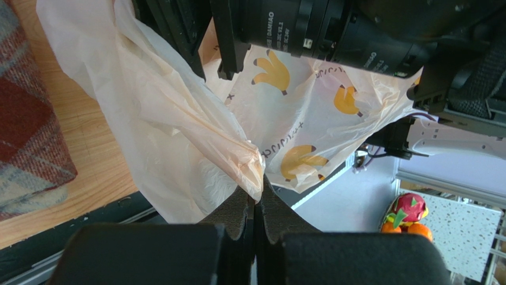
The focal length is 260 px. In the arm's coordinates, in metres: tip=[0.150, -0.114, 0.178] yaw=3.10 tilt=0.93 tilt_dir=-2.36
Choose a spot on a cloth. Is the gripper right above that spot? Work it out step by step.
Cloth: at (37, 168)
Going straight down, the gripper lands at: (146, 130)
Error right in the image ~ -0.095 m
Error up in the image ~ -0.011 m
Image right, in the arm's axes = (cos(yaw), sin(yaw)) = (cos(3.10), sin(3.10)) = (-0.999, 0.042)
Image up, in the arm's axes = (-sin(yaw), cos(yaw)) = (-0.042, -0.999)
Move = error right * image right + error up * image up = -0.095 * (-0.999, 0.042) + (-0.011) * (-0.042, -0.999) = (0.095, 0.007) m
Goal = tip + move = (0.150, -0.114) + (0.095, 0.007) = (0.245, -0.107) m
Length of the move = sqrt(0.095**2 + 0.007**2) = 0.095 m
Lined up (within 0.02 m)? 0.095 >= 0.02, so no
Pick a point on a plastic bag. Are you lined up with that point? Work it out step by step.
Plastic bag: at (158, 90)
Going straight down, the gripper lands at: (146, 130)
Error right in the image ~ -0.045 m (measured in the arm's xy plane; from this camera angle, the point appears right of the landing spot)
Error up in the image ~ 0.050 m
Image right, in the arm's axes = (cos(yaw), sin(yaw)) = (cos(3.10), sin(3.10)) = (-0.999, 0.042)
Image up, in the arm's axes = (-sin(yaw), cos(yaw)) = (-0.042, -0.999)
Move = error right * image right + error up * image up = -0.045 * (-0.999, 0.042) + 0.050 * (-0.042, -0.999) = (0.043, -0.052) m
Goal = tip + move = (0.150, -0.114) + (0.043, -0.052) = (0.193, -0.166) m
Length of the move = sqrt(0.043**2 + (-0.052)**2) = 0.067 m
Lined up (within 0.02 m)? 0.067 >= 0.02, so no
